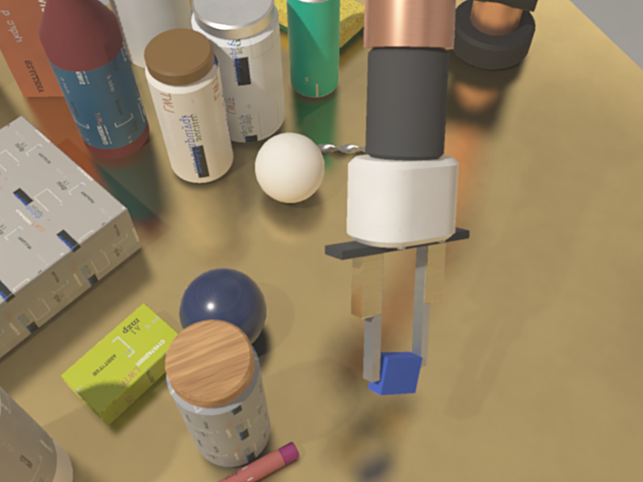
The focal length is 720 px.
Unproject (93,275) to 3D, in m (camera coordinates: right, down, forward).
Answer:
(-0.206, 0.031, 0.650)

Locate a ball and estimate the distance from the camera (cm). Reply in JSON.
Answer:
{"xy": [224, 301], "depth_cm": 56.9}

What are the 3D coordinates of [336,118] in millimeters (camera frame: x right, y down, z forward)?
(16, -131, 769)

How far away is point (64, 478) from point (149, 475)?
0.064 metres

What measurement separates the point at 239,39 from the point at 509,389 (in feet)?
1.254

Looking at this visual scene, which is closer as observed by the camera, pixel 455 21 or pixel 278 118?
pixel 278 118

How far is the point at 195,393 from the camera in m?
0.449

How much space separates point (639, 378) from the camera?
0.608 meters

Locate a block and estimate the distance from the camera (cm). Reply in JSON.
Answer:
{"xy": [397, 373], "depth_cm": 47.6}

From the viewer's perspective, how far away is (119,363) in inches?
23.10

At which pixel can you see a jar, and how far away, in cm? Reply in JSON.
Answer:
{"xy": [245, 62], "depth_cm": 65.3}

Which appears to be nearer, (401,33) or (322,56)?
(401,33)

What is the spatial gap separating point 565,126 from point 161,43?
1.394 ft

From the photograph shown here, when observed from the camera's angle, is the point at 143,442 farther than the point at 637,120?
No

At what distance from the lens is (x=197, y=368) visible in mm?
458

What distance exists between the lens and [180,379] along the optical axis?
0.454m

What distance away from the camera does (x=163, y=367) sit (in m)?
0.604

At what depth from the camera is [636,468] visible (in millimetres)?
567

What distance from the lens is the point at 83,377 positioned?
0.580 meters

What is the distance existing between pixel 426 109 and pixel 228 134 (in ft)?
1.031
